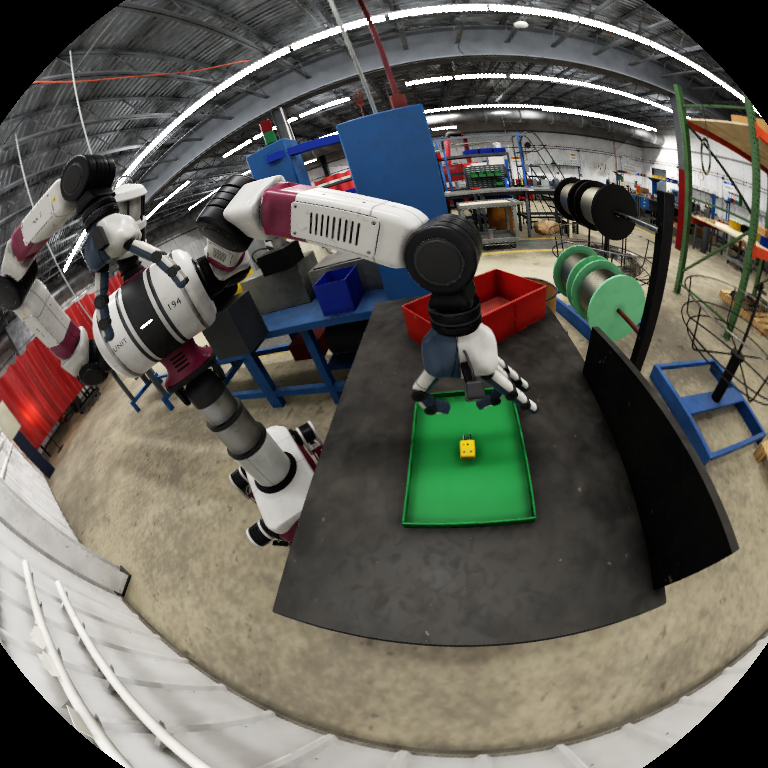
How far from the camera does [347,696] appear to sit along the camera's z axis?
2.093 ft

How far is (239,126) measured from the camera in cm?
302.7

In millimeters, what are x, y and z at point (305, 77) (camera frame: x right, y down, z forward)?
(-1299, -5072, 2449)

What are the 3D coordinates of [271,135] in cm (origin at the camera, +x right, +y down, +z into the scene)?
(-62.8, -138.7, 102.7)

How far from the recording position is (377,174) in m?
0.818

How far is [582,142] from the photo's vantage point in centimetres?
611.7

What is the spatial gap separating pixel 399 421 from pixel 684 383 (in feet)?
7.810

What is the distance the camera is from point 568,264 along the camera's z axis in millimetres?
1142

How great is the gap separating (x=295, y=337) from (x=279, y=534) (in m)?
1.844

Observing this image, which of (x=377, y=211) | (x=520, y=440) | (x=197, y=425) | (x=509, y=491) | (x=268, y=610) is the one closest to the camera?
(x=377, y=211)

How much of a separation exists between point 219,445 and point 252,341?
3.752ft

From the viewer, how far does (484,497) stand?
0.389 meters

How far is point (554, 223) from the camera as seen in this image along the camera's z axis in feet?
13.510

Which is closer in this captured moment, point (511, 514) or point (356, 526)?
point (511, 514)

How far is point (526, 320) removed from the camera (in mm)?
676

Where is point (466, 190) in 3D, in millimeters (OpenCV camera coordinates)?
(1608, -3772, 4371)

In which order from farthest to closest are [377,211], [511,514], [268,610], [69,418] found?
1. [69,418]
2. [268,610]
3. [511,514]
4. [377,211]

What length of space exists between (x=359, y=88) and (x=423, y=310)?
7.823 meters

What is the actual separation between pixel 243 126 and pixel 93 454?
6195 mm

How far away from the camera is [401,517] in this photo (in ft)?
1.327

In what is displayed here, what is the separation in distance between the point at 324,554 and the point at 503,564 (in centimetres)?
27.1

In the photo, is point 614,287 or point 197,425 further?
point 197,425

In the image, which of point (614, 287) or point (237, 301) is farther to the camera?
point (237, 301)
